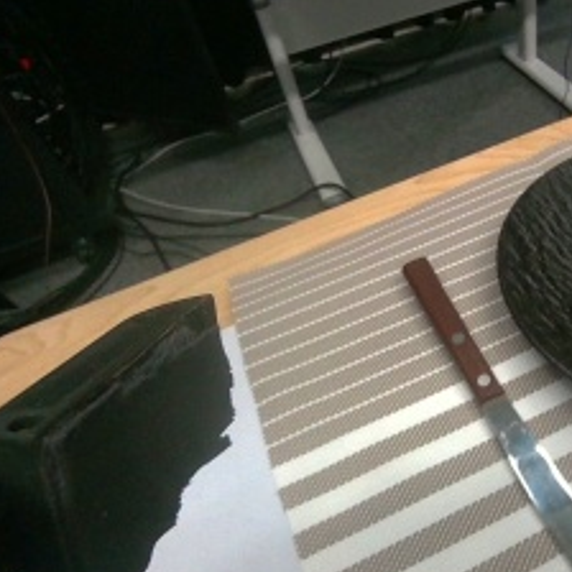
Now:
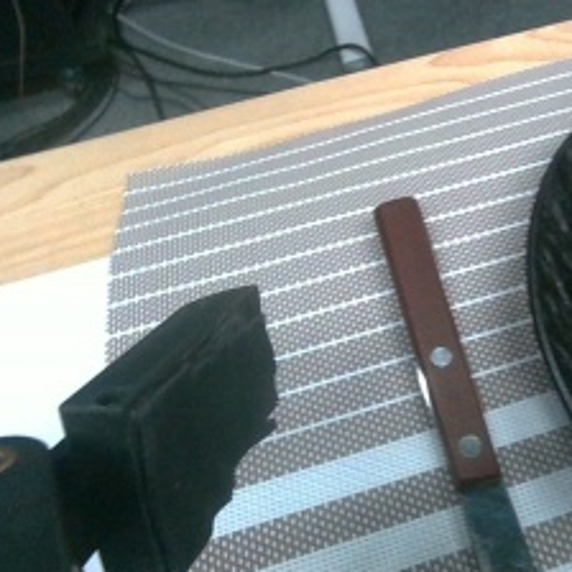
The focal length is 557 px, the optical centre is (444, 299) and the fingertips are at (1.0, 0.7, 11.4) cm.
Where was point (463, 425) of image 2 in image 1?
[478, 371]
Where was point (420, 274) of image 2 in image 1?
[437, 299]
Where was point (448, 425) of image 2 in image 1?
[470, 373]
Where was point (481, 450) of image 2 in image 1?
[491, 381]
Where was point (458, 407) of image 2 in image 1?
[473, 363]
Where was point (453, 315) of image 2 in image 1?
[462, 319]
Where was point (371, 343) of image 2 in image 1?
[414, 344]
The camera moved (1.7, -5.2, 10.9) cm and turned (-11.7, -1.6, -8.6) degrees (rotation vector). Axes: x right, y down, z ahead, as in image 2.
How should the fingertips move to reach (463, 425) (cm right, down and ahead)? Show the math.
Same point in image 1: (478, 371)
Lens distortion: small
Corrected for the turn = (478, 371) rotated by (11.7, 1.6, 8.6) degrees = (491, 263)
Disparity in y = 263 - 425 = -162 px
Pixels from centre = 263 - 299 = -36 px
Depth = (focal length * move down - pixels from centre * move ahead) / disparity = (557 * (-5.2) - (-36) * 10.9) / (-162) = (-2896.4 - (-392.4)) / (-162) = -2504 / (-162) = 15.5 cm
Right of the camera = (x - centre x) * depth / focal length = (463 - 444) * 15.5 / 557 = 0.5 cm
Down from the camera = (y - centre y) * depth / focal length = (425 - 299) * 15.5 / 557 = 3.5 cm
Offset = (right, down, depth) - fingertips = (0.5, 3.5, 15.5) - (1.0, 0.7, 11.4) = (-0.5, 2.8, 4.1) cm
Between the fingers? no
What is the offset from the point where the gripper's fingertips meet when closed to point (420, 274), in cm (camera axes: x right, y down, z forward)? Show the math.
Same point in image 1: (437, 299)
Lens distortion: small
Corrected for the turn = (437, 299) rotated by (11.7, 1.6, 8.6) degrees = (461, 184)
Disparity in y = 184 - 274 = -90 px
Pixels from centre = 184 - 299 = -115 px
Depth = (focal length * move down - pixels from centre * move ahead) / disparity = (557 * (-5.2) - (-115) * 10.9) / (-90) = (-2896.4 - (-1253.5)) / (-90) = -1642.9 / (-90) = 18.3 cm
Right of the camera = (x - centre x) * depth / focal length = (420 - 444) * 18.3 / 557 = -0.8 cm
Down from the camera = (y - centre y) * depth / focal length = (274 - 299) * 18.3 / 557 = -0.8 cm
Offset = (right, down, depth) - fingertips = (-0.8, -0.8, 18.3) - (1.0, 0.7, 11.4) = (-1.8, -1.5, 6.9) cm
Between the fingers? no
